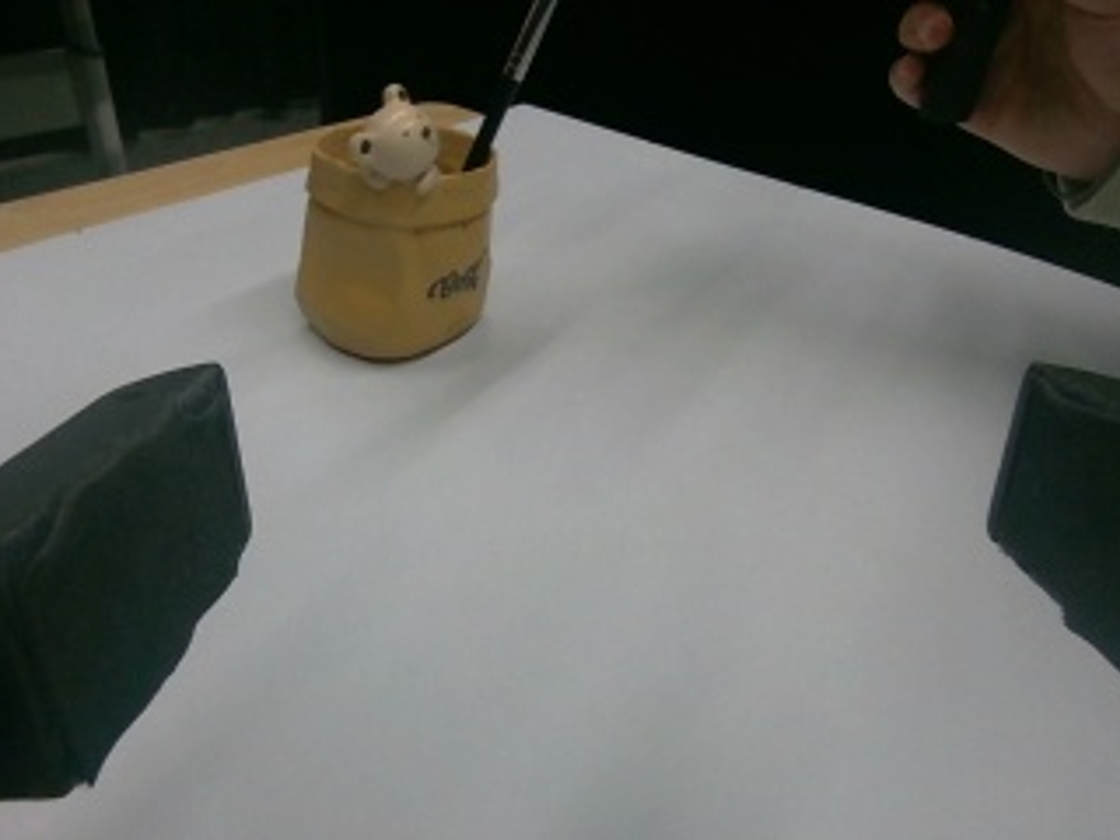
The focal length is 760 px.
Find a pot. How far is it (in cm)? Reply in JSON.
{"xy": [397, 253], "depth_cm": 29.4}
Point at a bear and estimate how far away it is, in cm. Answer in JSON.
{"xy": [393, 138], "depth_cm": 26.2}
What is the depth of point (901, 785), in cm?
19.7
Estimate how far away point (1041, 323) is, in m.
0.445
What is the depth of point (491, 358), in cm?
33.7
